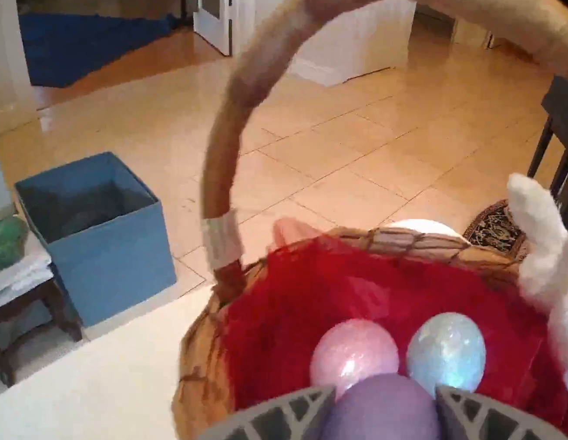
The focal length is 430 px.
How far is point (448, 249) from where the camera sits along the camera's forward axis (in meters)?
0.271

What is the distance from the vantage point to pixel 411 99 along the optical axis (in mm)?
2952

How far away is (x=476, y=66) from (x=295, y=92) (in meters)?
2.019

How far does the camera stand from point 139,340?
359 mm

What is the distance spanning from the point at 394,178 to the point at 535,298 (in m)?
1.968

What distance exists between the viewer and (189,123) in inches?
97.58

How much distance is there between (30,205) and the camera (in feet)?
4.473

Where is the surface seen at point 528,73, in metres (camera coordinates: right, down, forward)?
(2.342, -1.514, 3.838)

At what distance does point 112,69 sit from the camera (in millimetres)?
3148

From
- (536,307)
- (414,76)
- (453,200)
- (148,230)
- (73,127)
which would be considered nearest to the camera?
(536,307)

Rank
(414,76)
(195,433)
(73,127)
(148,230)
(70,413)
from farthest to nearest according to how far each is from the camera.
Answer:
(414,76), (73,127), (148,230), (70,413), (195,433)

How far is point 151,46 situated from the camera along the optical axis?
354.5 cm

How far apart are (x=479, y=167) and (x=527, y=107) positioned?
129.3 cm

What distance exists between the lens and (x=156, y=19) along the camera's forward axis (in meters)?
4.028

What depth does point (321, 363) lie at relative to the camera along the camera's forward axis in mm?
181

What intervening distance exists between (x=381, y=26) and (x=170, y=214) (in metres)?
2.259

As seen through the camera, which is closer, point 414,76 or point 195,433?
point 195,433

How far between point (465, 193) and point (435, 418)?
2138mm

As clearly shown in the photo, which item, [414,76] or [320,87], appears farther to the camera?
[414,76]

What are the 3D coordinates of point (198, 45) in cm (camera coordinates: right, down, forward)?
(-70.9, -141.4, 361.8)

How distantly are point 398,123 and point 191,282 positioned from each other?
171.4cm

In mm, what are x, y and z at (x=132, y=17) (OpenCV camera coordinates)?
(-1397, -1829, 4027)

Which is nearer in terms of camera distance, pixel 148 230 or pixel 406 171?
pixel 148 230
